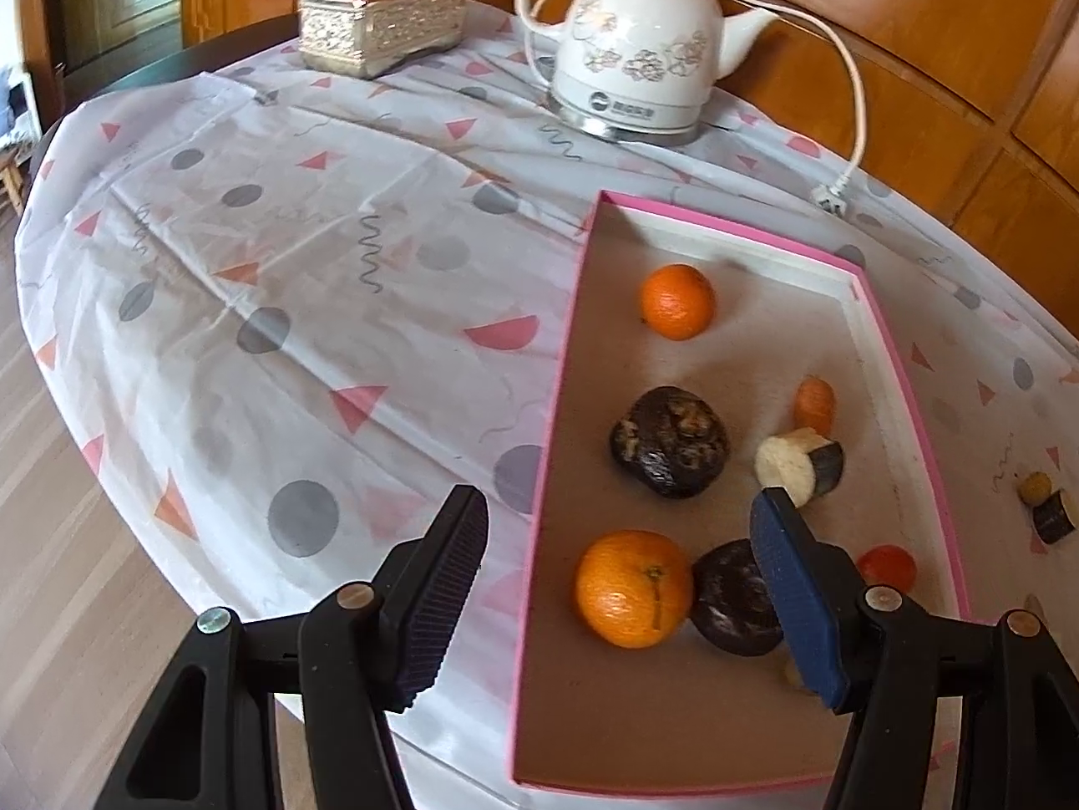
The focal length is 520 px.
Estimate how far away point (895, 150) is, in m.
0.46
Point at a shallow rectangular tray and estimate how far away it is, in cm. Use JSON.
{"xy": [679, 717], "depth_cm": 14.8}
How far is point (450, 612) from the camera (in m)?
0.09
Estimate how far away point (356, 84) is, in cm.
39.7
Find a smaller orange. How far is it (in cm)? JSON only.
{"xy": [674, 294], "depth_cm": 24.8}
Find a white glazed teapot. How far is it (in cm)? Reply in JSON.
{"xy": [646, 42], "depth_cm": 36.0}
